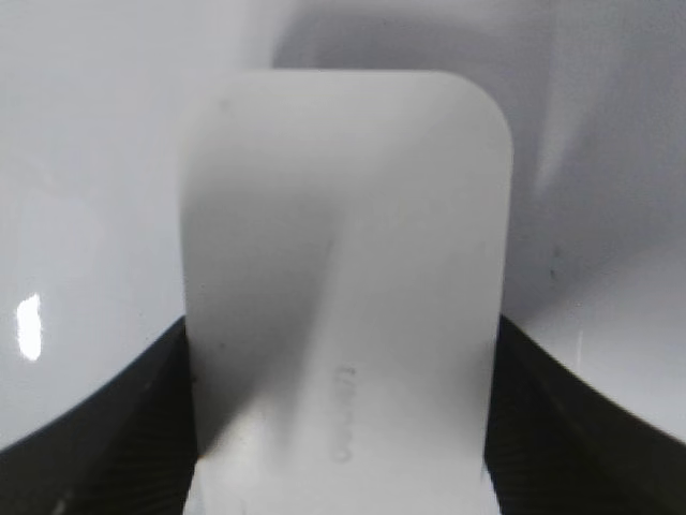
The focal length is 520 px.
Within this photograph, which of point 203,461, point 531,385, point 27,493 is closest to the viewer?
point 27,493

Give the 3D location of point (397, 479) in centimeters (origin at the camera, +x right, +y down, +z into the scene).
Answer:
(1.0, 4.9, 10.7)

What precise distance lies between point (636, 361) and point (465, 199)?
0.078 m

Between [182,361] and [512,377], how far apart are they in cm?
6.0

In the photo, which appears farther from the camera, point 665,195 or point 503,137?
point 665,195

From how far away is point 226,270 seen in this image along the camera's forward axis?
0.315 ft

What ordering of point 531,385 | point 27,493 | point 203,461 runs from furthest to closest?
point 203,461, point 531,385, point 27,493

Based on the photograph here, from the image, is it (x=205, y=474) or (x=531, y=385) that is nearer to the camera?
(x=531, y=385)

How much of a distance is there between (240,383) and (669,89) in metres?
0.108

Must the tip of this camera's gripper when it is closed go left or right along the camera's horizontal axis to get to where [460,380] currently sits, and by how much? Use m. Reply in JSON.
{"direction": "right", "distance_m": 0.023}

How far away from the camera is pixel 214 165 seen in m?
0.092

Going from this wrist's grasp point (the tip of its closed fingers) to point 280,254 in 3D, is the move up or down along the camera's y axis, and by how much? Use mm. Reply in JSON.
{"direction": "up", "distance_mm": 22}

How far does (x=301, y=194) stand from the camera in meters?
0.092

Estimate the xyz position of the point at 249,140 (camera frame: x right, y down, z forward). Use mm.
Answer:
(-16, -17, 90)

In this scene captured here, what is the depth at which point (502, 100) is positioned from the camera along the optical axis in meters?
0.125

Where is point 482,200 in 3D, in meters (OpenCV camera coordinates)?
(0.024, -0.007, 0.093)

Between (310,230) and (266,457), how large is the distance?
0.158 feet

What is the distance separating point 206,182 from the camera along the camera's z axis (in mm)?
92

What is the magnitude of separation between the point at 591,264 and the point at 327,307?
0.239 feet

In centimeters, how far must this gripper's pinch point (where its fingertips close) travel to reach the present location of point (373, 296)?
2.9

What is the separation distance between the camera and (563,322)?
0.138 meters

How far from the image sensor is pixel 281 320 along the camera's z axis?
0.321ft

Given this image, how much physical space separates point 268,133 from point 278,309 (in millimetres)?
32

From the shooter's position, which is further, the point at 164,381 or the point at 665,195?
the point at 665,195

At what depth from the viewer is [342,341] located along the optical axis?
0.099 meters

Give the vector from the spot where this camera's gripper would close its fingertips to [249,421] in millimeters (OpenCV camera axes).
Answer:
(-18, 11, -17)

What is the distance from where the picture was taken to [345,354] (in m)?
0.099
